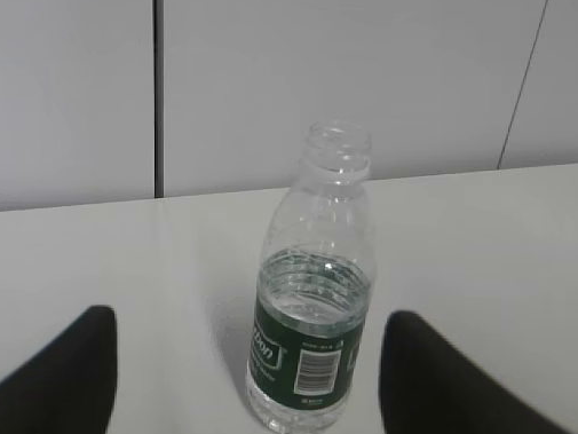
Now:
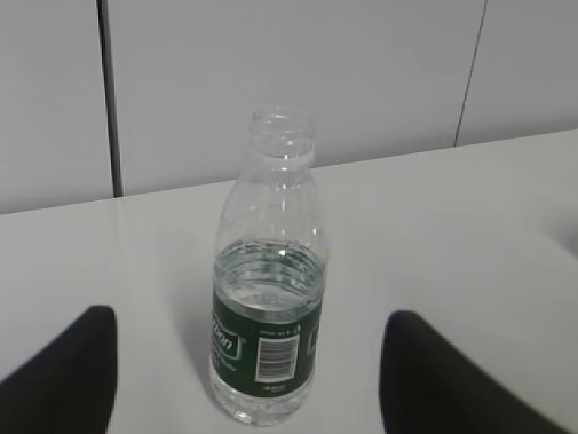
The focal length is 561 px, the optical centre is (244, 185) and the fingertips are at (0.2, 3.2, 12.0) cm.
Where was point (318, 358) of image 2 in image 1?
[354, 375]
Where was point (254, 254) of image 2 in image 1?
[298, 265]
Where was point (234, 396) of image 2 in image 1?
[269, 405]
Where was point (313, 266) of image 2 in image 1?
[357, 282]
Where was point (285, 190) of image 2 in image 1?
[337, 204]
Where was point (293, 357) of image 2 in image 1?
[333, 372]
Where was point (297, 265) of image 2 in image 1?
[340, 279]
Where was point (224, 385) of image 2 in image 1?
[261, 394]
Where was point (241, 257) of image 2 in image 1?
[285, 267]
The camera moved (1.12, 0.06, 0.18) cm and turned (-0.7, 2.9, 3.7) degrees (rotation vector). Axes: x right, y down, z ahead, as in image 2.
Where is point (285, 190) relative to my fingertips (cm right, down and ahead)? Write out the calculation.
Match in image 1: (337, 204)
Lens distortion: small
Corrected for the turn = (337, 204) rotated by (0.7, -2.9, -3.7) degrees = (309, 192)
Shift in x = 309 - 285 = 24 px
Pixels from centre = 309 - 244 = 65 px
Depth = (focal length · move right - pixels from centre · move ahead) / shift = (561 · 1.12 - 65 · 0.18) / 24 = (628.32 - 11.7) / 24 = 616.62 / 24 = 25.7 cm
Right of the camera = (x - centre x) · depth / focal length = (285 - 244) · 25.7 / 561 = 1.9 cm
Down from the camera = (y - centre y) · depth / focal length = (190 - 185) · 25.7 / 561 = 0.2 cm
From the fingertips = (right, down, depth) - fingertips = (1.9, 0.2, 25.7) - (0.2, 3.2, 12.0) = (1.7, -3.0, 13.7) cm
Between the fingers? no
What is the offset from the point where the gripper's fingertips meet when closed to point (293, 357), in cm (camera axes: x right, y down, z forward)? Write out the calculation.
Match in image 1: (333, 372)
Lens distortion: small
Corrected for the turn = (333, 372) rotated by (0.7, -2.9, -3.7) degrees = (315, 358)
Shift in x = 315 - 293 = 22 px
Pixels from centre = 315 - 244 = 71 px
Depth = (focal length · move right - pixels from centre · move ahead) / shift = (561 · 1.12 - 71 · 0.18) / 22 = (628.32 - 12.78) / 22 = 615.54 / 22 = 28.0 cm
Right of the camera = (x - centre x) · depth / focal length = (293 - 244) · 28.0 / 561 = 2.4 cm
Down from the camera = (y - centre y) · depth / focal length = (357 - 185) · 28.0 / 561 = 8.6 cm
From the fingertips = (right, down, depth) - fingertips = (2.4, 8.6, 28.0) - (0.2, 3.2, 12.0) = (2.2, 5.4, 16.0) cm
Between the fingers? no
